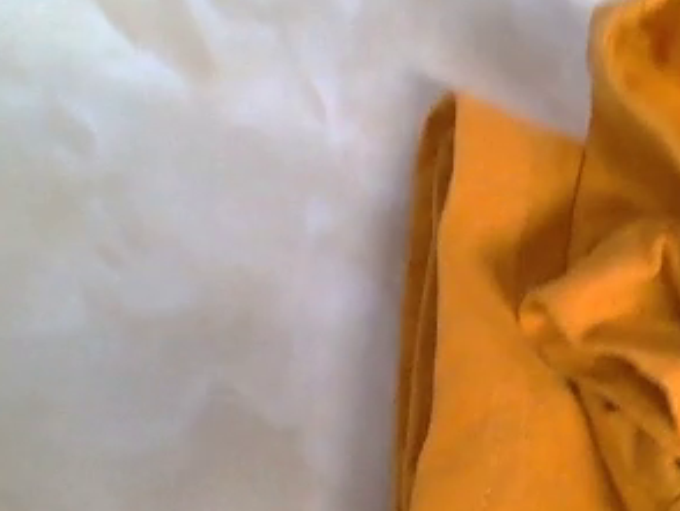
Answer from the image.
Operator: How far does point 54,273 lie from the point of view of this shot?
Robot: Approximately 173 millimeters.
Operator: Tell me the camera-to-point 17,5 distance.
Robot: 188 millimeters from the camera.
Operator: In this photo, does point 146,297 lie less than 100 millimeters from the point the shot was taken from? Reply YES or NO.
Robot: NO
